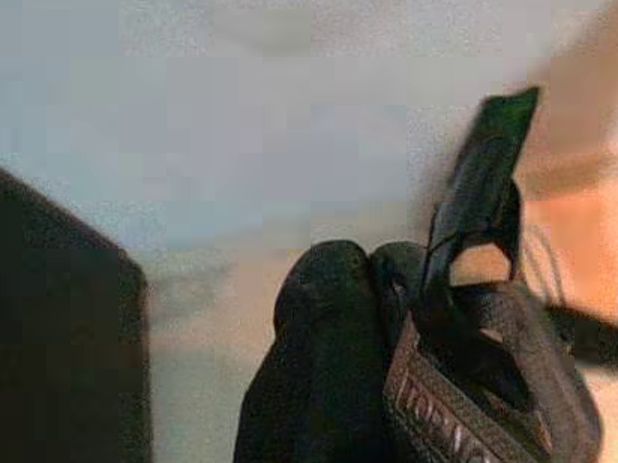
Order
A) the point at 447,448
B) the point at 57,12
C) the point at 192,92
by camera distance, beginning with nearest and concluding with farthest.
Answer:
the point at 447,448 → the point at 57,12 → the point at 192,92

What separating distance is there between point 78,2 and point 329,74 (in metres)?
0.207

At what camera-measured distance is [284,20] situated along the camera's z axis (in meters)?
0.456

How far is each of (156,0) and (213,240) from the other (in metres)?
0.460

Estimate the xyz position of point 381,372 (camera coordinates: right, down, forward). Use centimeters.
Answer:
(0.8, 1.5, 6.6)

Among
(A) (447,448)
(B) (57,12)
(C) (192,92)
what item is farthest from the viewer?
(C) (192,92)

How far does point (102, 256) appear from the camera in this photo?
75.6 cm

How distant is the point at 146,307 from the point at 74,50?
1.514 ft

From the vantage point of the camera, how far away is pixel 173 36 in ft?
1.498

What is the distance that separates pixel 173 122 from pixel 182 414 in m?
0.425

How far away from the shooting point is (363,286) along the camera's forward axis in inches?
3.27

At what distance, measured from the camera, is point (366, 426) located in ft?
0.201

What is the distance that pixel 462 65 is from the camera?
0.539 meters

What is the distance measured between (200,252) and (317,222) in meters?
0.170

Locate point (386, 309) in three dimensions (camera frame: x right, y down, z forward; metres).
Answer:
(0.010, 0.010, 0.077)

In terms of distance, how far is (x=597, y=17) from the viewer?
1.660 ft

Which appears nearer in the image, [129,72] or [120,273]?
[129,72]

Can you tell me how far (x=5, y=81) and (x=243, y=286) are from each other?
0.429 m

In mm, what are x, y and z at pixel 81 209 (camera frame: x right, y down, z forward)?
(-268, -26, 722)

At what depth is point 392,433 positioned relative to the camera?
0.200 feet

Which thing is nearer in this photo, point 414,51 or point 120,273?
point 414,51

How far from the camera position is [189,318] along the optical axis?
2.750ft
